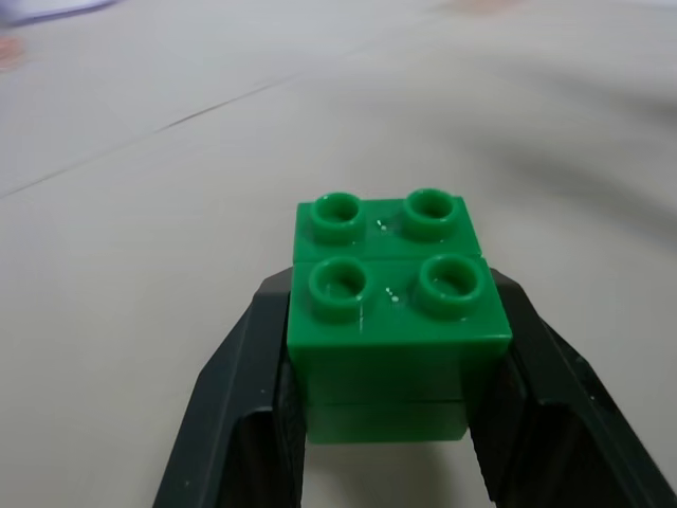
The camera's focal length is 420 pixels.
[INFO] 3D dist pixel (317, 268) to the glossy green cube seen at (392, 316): 1.4 cm
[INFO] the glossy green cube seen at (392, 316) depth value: 6.5 cm
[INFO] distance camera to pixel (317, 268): 6.6 cm
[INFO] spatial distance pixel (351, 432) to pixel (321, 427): 0.6 cm
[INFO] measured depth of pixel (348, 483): 7.9 cm
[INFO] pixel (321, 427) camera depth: 7.9 cm
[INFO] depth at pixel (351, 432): 8.1 cm
